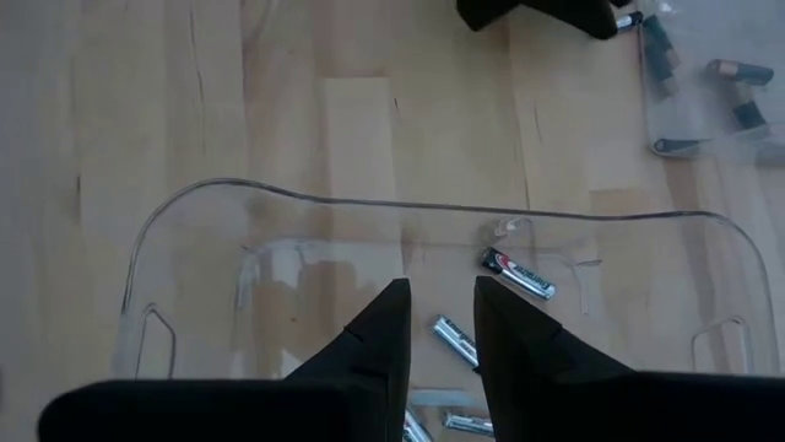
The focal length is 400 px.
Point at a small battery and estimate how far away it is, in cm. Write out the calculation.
Pixel: (524, 280)
Edges: (483, 254), (551, 296)
Size in the image = sqrt((551 - 483)**2 + (296 - 254)**2) = 80 px
Real size ~ 5.2 cm
Depth = focal length * real size / size in the image = 400 * 5.2 / 80 = 26.0 cm
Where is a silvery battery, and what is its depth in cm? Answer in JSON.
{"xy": [445, 329], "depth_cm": 23.4}
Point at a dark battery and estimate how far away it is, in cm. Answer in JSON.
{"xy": [737, 71], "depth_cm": 31.4}
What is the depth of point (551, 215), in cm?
27.2
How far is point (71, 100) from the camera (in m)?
0.23
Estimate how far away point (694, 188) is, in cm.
29.6
